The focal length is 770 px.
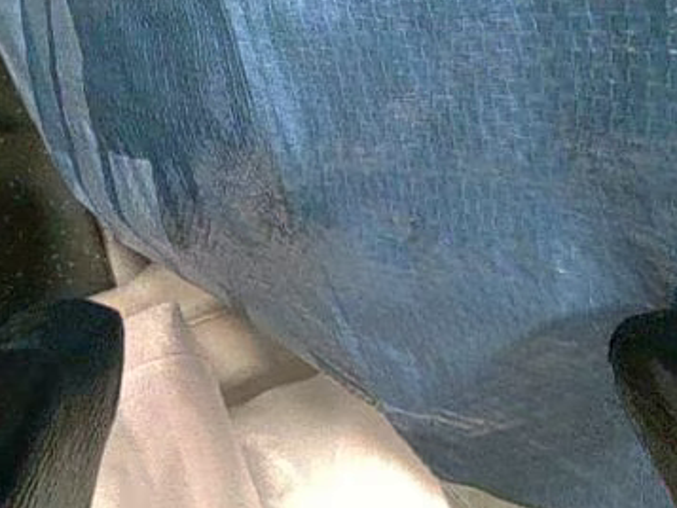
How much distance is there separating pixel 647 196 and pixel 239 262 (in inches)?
5.01

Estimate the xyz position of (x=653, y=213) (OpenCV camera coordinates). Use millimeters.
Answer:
(38, -5, 97)

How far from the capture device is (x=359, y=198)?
138 millimetres

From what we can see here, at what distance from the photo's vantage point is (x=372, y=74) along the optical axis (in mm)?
115

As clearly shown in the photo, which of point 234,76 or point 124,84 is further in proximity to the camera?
point 124,84

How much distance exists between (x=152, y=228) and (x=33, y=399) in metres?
0.19

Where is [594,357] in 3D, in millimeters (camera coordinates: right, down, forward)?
(38, 15, 118)

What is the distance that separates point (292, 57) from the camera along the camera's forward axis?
0.417 feet

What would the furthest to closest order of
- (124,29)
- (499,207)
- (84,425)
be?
(124,29), (499,207), (84,425)

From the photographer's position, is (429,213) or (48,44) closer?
(429,213)

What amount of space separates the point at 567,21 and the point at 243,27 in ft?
0.21

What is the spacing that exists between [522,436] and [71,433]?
94 mm

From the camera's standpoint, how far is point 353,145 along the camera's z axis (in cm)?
12.9

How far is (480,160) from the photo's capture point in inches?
4.31

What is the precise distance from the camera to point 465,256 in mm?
125

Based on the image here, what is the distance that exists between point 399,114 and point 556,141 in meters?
0.03

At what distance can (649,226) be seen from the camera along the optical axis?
9.9cm

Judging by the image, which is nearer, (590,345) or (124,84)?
(590,345)

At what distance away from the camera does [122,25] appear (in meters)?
0.18

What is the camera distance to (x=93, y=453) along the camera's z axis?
0.286 feet

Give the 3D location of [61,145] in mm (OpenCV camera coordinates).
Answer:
(-114, -45, 308)

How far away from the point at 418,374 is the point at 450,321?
2.7cm

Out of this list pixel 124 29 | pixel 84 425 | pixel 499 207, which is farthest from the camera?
pixel 124 29
